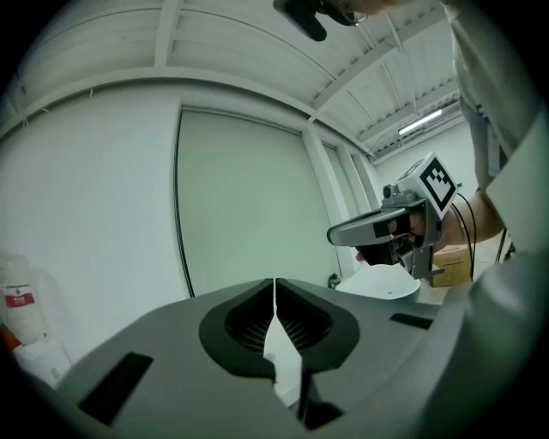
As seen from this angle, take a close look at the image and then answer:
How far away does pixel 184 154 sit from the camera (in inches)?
33.35

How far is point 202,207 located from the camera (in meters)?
0.842

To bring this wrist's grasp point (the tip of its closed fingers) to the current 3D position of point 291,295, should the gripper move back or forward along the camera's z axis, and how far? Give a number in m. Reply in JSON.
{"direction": "back", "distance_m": 0.027}

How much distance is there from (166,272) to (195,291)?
251 mm

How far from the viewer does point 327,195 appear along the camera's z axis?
1590 millimetres

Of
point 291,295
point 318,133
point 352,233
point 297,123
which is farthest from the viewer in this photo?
point 318,133

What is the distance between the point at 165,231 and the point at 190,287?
374 mm

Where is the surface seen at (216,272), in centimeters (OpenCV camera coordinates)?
(-37.4, 36.2, 78.3)

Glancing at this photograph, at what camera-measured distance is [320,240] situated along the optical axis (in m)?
1.403

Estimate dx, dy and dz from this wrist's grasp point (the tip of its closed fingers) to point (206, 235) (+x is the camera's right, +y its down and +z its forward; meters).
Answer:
(-0.458, 0.066, 0.704)

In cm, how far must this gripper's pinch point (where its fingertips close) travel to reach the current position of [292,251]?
108.9

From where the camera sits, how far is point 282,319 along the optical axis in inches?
3.50

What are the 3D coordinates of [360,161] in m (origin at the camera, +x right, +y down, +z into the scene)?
(2.091, -1.344, 2.618)

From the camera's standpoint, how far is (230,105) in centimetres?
107.9

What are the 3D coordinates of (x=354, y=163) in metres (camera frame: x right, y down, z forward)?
(1.981, -1.325, 2.719)

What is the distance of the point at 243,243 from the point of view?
938mm

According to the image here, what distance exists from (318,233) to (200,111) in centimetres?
182.1

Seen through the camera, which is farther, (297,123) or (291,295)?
(297,123)

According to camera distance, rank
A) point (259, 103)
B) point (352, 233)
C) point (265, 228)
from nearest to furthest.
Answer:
point (352, 233)
point (265, 228)
point (259, 103)

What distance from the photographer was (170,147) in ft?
2.114

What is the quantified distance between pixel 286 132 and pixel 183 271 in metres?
1.941

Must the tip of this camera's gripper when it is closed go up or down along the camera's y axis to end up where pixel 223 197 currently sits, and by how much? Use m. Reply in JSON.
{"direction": "up", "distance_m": 0.207}

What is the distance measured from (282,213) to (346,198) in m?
1.385

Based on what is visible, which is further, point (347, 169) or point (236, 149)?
point (347, 169)

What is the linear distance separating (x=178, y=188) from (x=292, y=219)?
3.292 feet

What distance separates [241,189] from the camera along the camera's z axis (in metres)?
1.041

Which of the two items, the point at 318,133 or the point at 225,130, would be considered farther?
the point at 318,133
